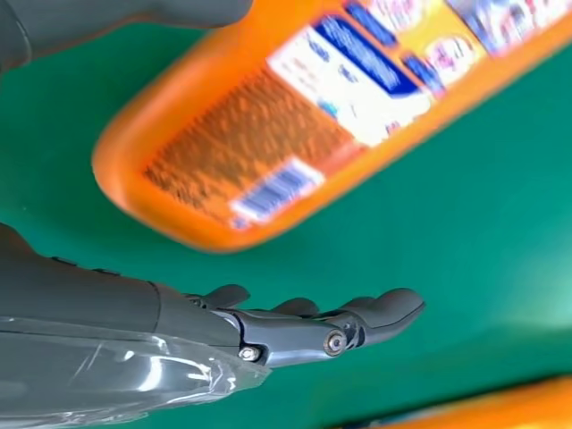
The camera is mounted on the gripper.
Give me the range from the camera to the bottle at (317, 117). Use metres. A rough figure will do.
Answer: I'd estimate 0.12 m.
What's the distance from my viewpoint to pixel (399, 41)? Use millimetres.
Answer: 106 mm.
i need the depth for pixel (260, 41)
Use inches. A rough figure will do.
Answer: It's roughly 4 in from the lens.
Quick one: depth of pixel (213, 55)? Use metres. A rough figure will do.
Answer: That's 0.11 m.
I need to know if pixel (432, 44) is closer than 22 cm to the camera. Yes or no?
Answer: Yes
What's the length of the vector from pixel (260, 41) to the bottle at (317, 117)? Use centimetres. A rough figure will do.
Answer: My estimate is 3 cm.
